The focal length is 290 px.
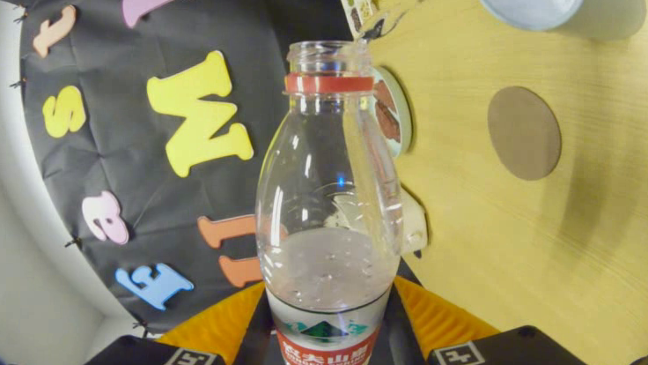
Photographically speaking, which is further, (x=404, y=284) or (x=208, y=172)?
(x=208, y=172)

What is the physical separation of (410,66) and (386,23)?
0.102 meters

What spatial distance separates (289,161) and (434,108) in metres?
0.397

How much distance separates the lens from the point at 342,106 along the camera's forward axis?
0.089 m

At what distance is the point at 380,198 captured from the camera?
96 millimetres

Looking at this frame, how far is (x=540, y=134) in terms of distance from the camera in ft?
0.768

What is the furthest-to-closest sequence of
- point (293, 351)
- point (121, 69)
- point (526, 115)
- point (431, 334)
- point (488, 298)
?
1. point (121, 69)
2. point (488, 298)
3. point (526, 115)
4. point (293, 351)
5. point (431, 334)

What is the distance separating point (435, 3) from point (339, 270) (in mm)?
380

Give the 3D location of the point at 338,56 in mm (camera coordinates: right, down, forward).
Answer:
(5, -45, 83)

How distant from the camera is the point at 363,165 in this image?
0.302ft

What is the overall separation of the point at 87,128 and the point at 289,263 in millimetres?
1077

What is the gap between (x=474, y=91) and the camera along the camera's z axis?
31.0cm

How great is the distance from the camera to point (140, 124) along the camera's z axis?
0.750 m

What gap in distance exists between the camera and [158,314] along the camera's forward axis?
102.4 centimetres

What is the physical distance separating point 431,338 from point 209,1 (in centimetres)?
92.1

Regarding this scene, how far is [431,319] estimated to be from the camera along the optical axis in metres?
0.096

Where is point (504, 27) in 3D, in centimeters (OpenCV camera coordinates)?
(18.6, -17.8, 20.9)

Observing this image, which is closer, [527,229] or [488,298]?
[527,229]

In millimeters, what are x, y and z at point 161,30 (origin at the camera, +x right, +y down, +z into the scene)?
(-487, -510, 642)

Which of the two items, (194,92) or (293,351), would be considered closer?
(293,351)

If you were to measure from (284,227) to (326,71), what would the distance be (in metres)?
0.060

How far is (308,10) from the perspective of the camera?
2.116 ft

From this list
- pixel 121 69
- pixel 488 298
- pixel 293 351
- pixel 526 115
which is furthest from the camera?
pixel 121 69
